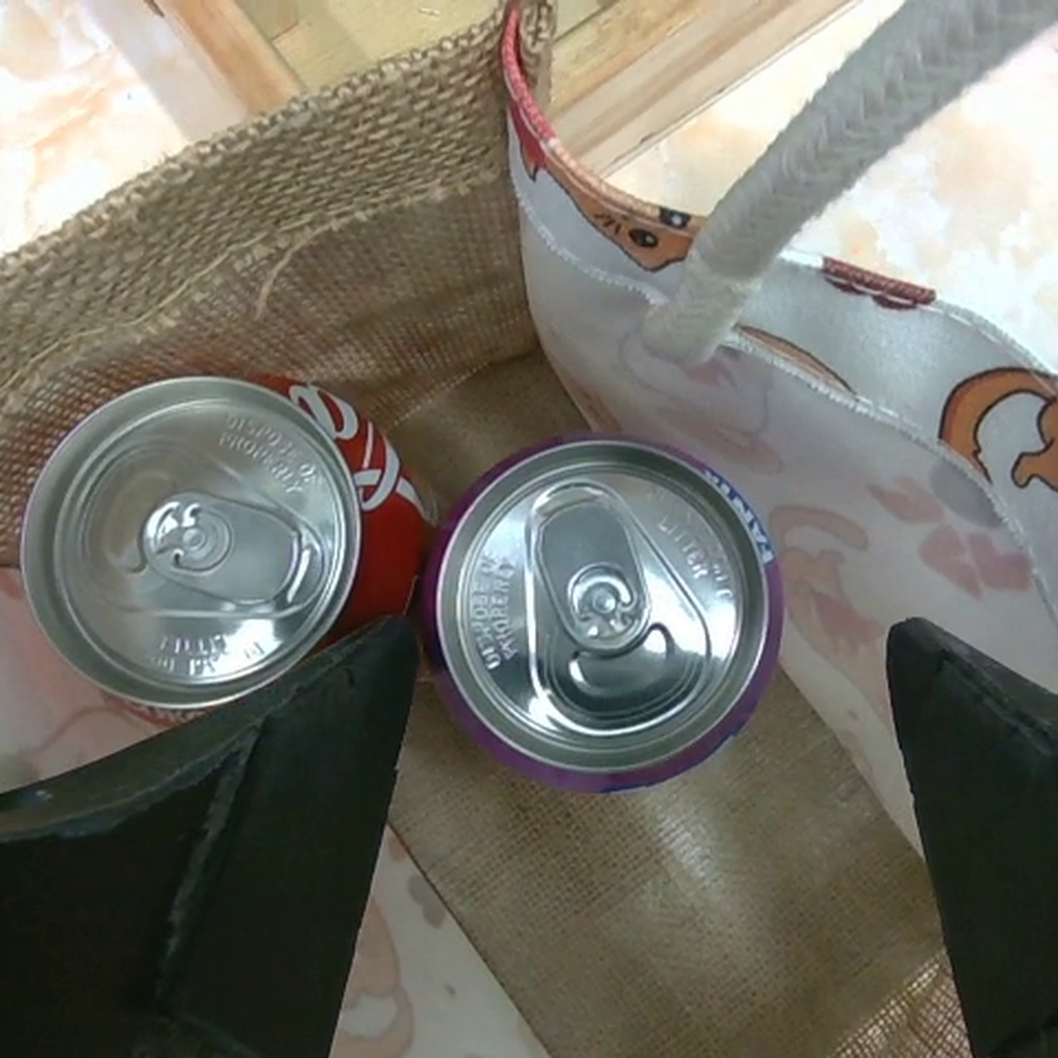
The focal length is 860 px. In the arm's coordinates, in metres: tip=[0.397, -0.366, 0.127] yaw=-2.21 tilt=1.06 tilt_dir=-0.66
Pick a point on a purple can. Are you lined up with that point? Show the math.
Purple can: at (602, 585)
Going straight down, the gripper lands at: (651, 640)
Offset right in the image ≈ -0.009 m
Offset up in the image ≈ 0.008 m
Image right, in the arm's axes = (cos(yaw), sin(yaw)) = (cos(-2.21), sin(-2.21)) = (-0.597, -0.803)
Image up, in the arm's axes = (-sin(yaw), cos(yaw)) = (0.803, -0.597)
Move = offset right · image right + offset up · image up = -0.009 · (-0.597, -0.803) + 0.008 · (0.803, -0.597) = (0.012, 0.002) m
Target = tip + move = (0.397, -0.366) + (0.012, 0.002) = (0.409, -0.364) m
Length of the move = √(0.012² + 0.002²) = 0.012 m
Lined up (within 0.02 m)? 0.012 < 0.02, so yes
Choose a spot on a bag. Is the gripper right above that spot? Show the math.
Bag: at (735, 909)
Going straight down, the gripper lands at: (651, 640)
Offset right in the image ≈ 0.024 m
Offset up in the image ≈ -0.069 m
Image right, in the arm's axes = (cos(yaw), sin(yaw)) = (cos(-2.21), sin(-2.21)) = (-0.597, -0.803)
Image up, in the arm's axes = (-sin(yaw), cos(yaw)) = (0.803, -0.597)
Move = offset right · image right + offset up · image up = 0.024 · (-0.597, -0.803) + (-0.069) · (0.803, -0.597) = (-0.070, 0.022) m
Target = tip + move = (0.397, -0.366) + (-0.070, 0.022) = (0.327, -0.344) m
Length of the move = √((-0.070)² + 0.022²) = 0.073 m
Lined up (within 0.02 m)? 0.073 ≥ 0.02, so no
